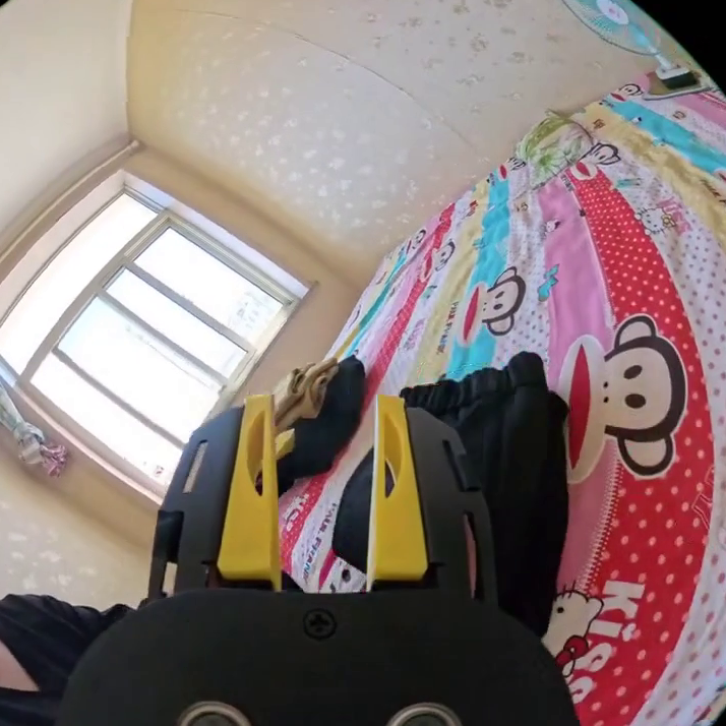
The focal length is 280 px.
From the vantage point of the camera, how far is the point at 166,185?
1.666 metres

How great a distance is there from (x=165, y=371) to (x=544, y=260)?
2025 millimetres

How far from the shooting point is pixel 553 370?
365 millimetres

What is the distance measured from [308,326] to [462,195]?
1249 millimetres

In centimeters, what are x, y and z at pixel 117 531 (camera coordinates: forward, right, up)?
(106.0, -142.3, -95.2)

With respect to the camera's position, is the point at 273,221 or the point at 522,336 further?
the point at 273,221

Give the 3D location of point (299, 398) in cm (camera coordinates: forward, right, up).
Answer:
(69.1, -15.7, -8.6)

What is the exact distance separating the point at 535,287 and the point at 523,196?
516 mm

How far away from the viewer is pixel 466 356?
0.556 meters

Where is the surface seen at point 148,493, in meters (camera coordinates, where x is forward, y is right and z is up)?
(1.271, -1.277, -0.759)

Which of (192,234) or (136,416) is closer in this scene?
(136,416)

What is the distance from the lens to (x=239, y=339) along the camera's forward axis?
1910 mm

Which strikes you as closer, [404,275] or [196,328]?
[404,275]

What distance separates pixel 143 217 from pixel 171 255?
517 mm

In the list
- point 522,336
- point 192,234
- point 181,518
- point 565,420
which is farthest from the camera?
point 192,234

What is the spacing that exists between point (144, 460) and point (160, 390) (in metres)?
0.471

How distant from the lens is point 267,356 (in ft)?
5.830

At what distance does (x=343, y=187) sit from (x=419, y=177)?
47.9 cm

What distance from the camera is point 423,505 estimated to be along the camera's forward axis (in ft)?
0.233

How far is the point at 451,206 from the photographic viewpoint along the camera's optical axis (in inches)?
52.35

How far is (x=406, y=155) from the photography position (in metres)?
1.270

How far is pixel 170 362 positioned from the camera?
1.642 metres

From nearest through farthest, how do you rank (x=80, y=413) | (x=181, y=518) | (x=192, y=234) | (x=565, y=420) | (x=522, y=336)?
1. (x=181, y=518)
2. (x=565, y=420)
3. (x=522, y=336)
4. (x=80, y=413)
5. (x=192, y=234)
